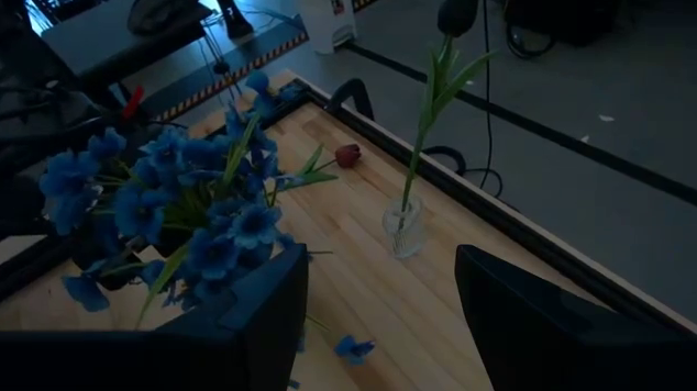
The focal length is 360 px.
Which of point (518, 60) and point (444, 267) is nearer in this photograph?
point (444, 267)

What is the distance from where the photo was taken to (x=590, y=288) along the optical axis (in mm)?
410

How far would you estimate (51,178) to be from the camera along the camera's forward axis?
24.8 centimetres

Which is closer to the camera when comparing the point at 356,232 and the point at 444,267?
the point at 444,267

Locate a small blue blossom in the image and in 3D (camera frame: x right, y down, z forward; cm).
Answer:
(354, 349), at (0.7, 19.0, 43.8)

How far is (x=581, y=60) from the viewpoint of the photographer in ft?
6.506

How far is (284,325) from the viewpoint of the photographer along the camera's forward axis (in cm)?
8.0

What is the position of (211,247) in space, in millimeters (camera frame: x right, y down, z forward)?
(-91, 35, 237)

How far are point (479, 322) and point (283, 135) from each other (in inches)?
27.78

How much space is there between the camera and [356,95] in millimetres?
754

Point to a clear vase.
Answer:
[406, 227]

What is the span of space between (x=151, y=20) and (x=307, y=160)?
2.050 feet

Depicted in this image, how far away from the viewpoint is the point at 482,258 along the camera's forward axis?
3.68 inches

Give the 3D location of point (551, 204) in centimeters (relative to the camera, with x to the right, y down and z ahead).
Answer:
(83.4, 3.9, 146.2)

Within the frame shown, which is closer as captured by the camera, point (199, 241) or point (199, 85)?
point (199, 241)

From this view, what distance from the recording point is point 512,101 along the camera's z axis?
6.257ft

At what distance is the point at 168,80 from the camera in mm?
2982

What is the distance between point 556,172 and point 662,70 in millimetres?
896

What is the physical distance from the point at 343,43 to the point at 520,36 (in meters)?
1.233
